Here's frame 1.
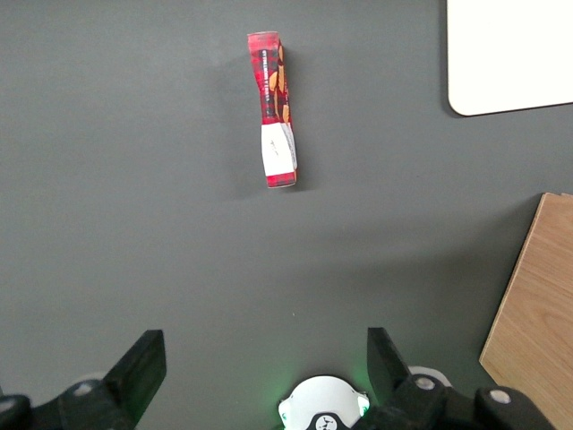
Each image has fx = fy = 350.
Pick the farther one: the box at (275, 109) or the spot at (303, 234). The spot at (303, 234)
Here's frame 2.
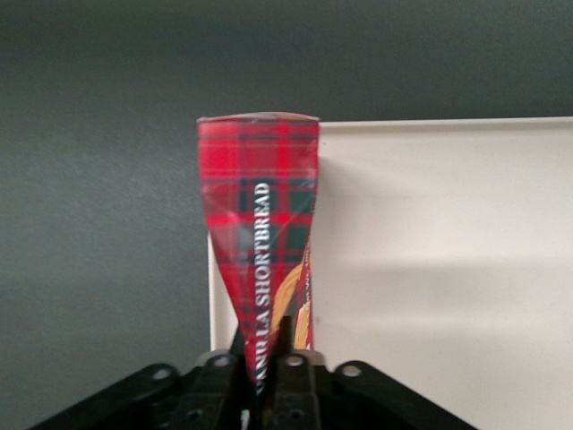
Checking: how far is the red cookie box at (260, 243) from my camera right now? 115 mm
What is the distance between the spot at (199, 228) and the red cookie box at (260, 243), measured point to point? 125 mm
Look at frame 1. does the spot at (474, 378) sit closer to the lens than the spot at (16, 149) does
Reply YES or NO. NO
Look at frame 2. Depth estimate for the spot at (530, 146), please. 231 mm
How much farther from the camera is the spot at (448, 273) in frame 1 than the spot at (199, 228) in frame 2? 422 mm
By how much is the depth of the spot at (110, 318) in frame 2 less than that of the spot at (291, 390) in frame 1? 500 mm
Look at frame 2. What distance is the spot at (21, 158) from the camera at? 228 mm
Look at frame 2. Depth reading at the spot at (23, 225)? 227 mm
